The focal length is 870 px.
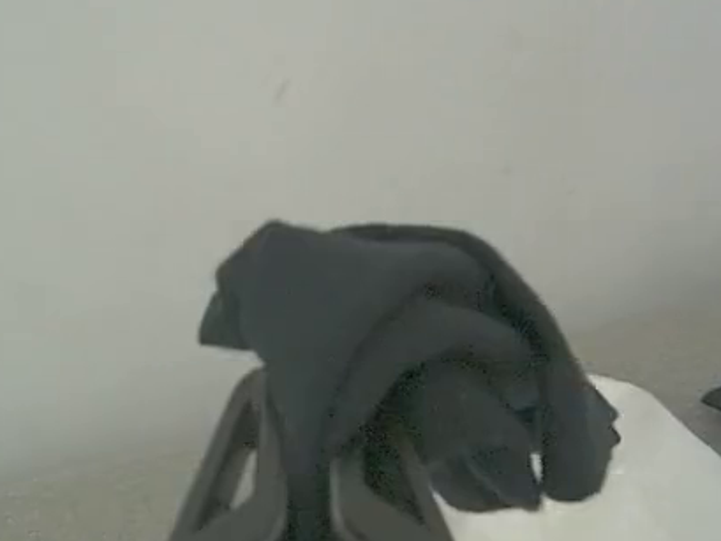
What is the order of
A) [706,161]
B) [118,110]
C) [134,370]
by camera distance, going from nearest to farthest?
[118,110], [134,370], [706,161]

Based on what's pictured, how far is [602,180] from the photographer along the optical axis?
0.603 meters

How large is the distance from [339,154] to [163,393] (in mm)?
190

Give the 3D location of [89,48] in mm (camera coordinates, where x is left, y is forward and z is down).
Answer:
(130, 410, -106)

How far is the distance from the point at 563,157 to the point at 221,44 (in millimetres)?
250

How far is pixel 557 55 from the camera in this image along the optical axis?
52.6 centimetres

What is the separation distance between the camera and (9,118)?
0.414 meters

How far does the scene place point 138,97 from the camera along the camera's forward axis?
433mm

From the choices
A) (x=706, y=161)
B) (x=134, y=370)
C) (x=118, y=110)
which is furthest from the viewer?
(x=706, y=161)

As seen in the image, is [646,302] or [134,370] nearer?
[134,370]

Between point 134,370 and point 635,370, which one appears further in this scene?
point 134,370

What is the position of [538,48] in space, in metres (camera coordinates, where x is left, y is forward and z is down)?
(-0.105, 0.517, -0.132)

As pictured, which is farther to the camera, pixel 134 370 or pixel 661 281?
pixel 661 281

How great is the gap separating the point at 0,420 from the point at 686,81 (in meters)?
0.488

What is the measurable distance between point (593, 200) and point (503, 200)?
76 millimetres

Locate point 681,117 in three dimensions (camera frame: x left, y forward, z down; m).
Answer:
(-0.218, 0.599, -0.105)

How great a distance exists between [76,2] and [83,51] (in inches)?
0.96

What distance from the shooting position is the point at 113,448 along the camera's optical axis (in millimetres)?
556

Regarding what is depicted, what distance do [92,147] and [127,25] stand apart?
0.066 meters

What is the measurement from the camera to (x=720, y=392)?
1.420ft

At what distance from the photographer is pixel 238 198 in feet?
1.617

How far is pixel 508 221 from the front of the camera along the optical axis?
585 mm

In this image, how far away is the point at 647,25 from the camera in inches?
21.28
